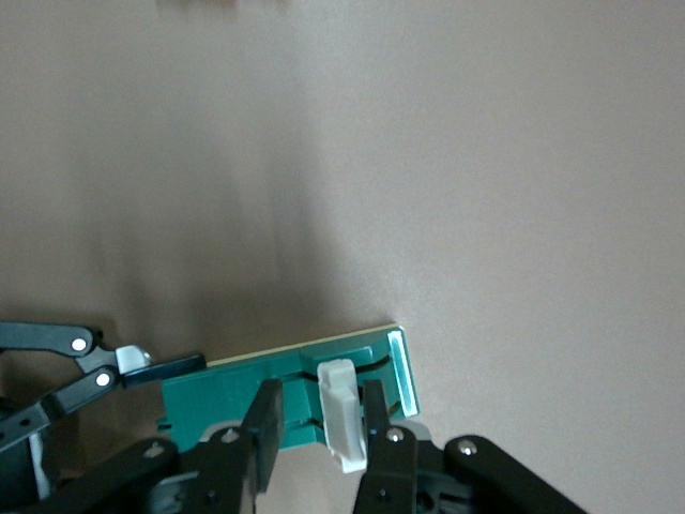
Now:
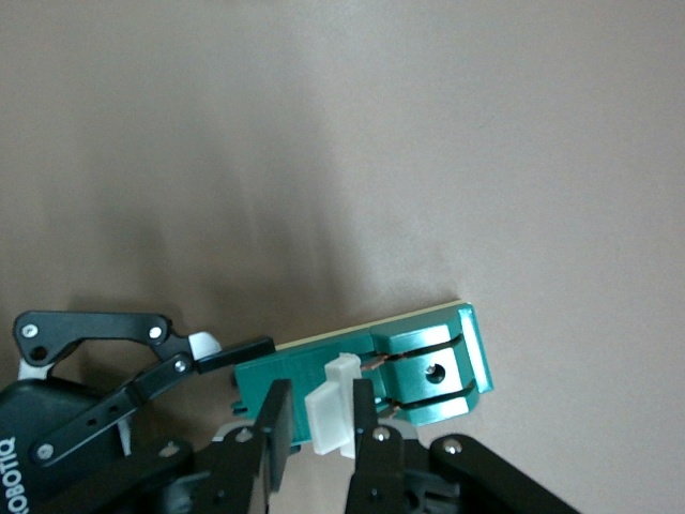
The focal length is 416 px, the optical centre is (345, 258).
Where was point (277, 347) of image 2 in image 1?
[208, 364]
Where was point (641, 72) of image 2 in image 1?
[573, 115]
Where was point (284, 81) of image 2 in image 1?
[233, 102]
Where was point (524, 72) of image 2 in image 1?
[466, 107]
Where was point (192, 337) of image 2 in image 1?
[119, 351]
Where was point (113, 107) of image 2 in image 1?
[60, 116]
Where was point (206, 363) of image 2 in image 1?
[132, 377]
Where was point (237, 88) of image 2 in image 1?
[186, 105]
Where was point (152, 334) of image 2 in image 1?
[76, 346]
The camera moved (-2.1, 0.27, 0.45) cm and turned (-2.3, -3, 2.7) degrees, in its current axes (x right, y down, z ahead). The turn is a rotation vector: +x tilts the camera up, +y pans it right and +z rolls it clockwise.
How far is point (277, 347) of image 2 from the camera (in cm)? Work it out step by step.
In image 1: (208, 364)
Lens distortion: small
Without the rotation = (208, 364) rotated by (2.3, 3, -2.7) degrees = (238, 351)
Shift in x = 238 − 277 = -39 px
Pixels from centre = 238 − 345 = -107 px
Depth = (focal length × move right − pixels from centre × move ahead) / shift = (416 × (-2.1) − (-107) × 0.45) / (-39) = (-873.6 − (-48.15)) / (-39) = -825.45 / (-39) = 21.2 cm
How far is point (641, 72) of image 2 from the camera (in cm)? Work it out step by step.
In image 1: (573, 115)
Lens distortion: small
Without the rotation = (573, 115) rotated by (2.3, 3, -2.7) degrees = (598, 80)
Shift in x = 598 − 641 = -43 px
Pixels from centre = 598 − 345 = 253 px
Depth = (focal length × move right − pixels from centre × move ahead) / shift = (416 × (-2.1) − 253 × 0.45) / (-43) = (-873.6 − 113.85) / (-43) = -987.45 / (-43) = 23.0 cm
